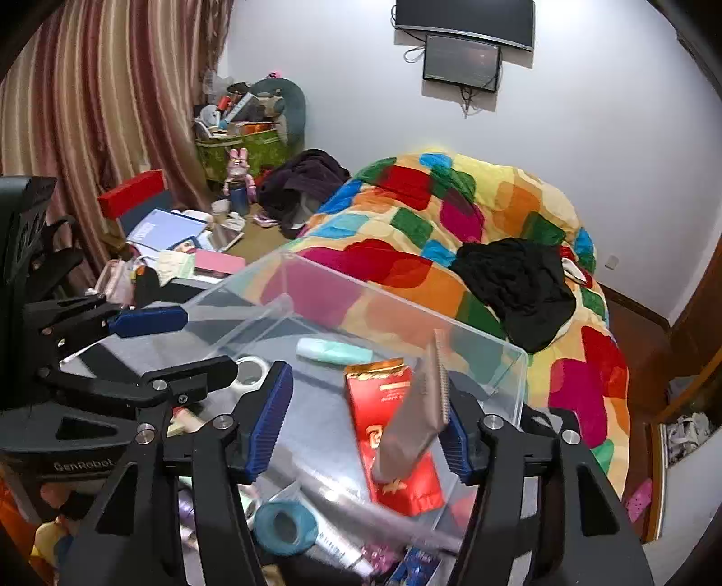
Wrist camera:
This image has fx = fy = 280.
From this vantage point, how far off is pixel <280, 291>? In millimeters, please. 303 millimeters
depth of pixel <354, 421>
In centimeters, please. 20.8 centimeters
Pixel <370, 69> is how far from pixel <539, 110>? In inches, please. 38.4 inches
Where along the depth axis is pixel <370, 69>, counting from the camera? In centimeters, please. 120.9 centimeters
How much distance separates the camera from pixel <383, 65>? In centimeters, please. 116.8 centimeters
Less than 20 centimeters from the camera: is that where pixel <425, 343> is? no
